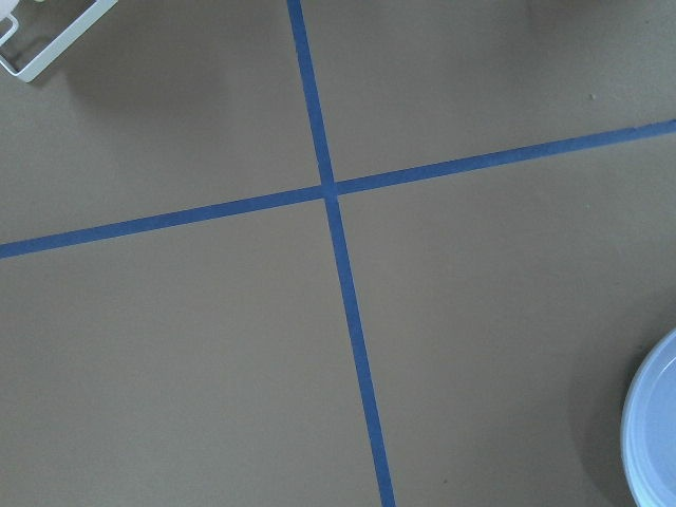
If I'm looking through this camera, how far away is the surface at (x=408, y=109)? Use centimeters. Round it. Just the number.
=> 36
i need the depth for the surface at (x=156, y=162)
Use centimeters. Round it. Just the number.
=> 36
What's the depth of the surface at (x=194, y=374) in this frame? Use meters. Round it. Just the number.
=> 0.36
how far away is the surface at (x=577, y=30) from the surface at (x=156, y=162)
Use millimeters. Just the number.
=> 327
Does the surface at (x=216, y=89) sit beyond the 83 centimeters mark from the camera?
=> No.
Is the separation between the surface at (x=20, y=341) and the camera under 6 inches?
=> No.
